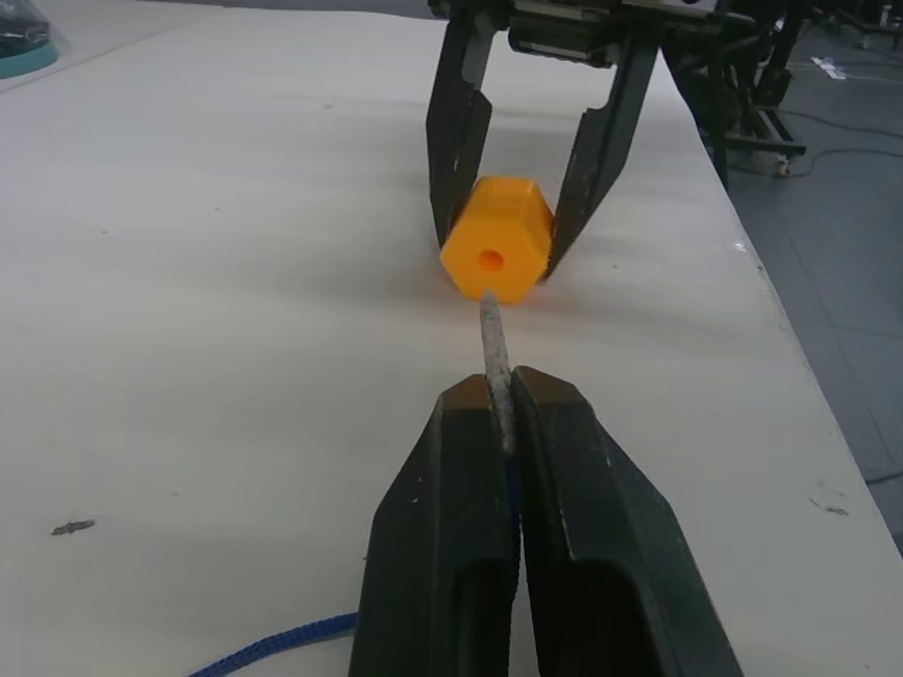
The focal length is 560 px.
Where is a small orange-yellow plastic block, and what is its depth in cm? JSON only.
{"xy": [497, 247], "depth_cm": 16.0}
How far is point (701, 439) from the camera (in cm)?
13.6
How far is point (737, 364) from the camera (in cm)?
15.7
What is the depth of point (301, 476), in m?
0.123
